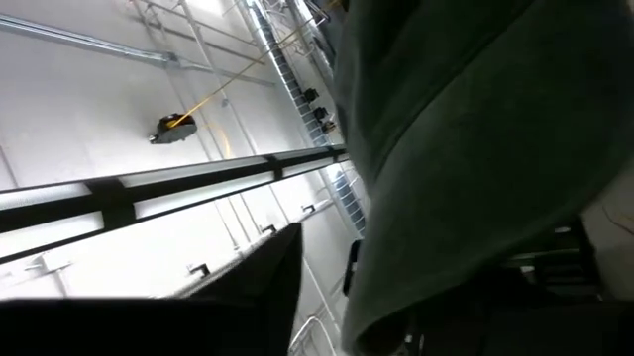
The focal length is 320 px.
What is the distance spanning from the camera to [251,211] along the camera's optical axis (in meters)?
3.157

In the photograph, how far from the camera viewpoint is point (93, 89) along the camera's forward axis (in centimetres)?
231.6

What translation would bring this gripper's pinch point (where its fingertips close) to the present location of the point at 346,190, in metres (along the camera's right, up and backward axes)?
(0.377, -0.125, -4.349)

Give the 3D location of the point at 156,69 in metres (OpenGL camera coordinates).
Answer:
(-1.482, 1.010, -2.911)

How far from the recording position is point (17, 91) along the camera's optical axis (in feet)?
6.242

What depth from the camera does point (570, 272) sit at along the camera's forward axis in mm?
202

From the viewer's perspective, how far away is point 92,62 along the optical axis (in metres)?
2.402

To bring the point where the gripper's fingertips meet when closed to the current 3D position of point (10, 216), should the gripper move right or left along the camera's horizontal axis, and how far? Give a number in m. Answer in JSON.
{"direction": "left", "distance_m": 0.891}

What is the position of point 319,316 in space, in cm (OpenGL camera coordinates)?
(1.2, -140.1, -326.9)

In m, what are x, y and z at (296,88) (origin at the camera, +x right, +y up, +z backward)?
(-0.306, 1.301, -4.551)

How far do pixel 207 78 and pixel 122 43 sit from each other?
912 mm

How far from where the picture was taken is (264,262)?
0.243 feet

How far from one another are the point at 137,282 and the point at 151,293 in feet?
0.370

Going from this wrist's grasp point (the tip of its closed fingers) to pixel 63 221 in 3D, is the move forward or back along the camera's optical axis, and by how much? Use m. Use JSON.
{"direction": "forward", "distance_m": 0.919}

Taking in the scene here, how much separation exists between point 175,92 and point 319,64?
298.6 centimetres

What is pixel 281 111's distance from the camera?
4421mm

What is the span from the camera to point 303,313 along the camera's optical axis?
312.6 cm

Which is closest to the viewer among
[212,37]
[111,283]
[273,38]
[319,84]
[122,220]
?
[122,220]

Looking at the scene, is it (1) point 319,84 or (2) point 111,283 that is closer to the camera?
(2) point 111,283

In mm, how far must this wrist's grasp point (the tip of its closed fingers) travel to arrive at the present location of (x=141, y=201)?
1390

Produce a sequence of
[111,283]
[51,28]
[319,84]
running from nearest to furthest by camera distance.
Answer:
1. [111,283]
2. [51,28]
3. [319,84]

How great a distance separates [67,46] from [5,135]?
0.899 metres

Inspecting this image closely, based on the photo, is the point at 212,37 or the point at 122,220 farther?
the point at 212,37

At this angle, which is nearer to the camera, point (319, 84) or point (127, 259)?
point (127, 259)

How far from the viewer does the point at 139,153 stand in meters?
2.402

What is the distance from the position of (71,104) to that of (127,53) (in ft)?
2.576

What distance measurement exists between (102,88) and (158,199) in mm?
1572
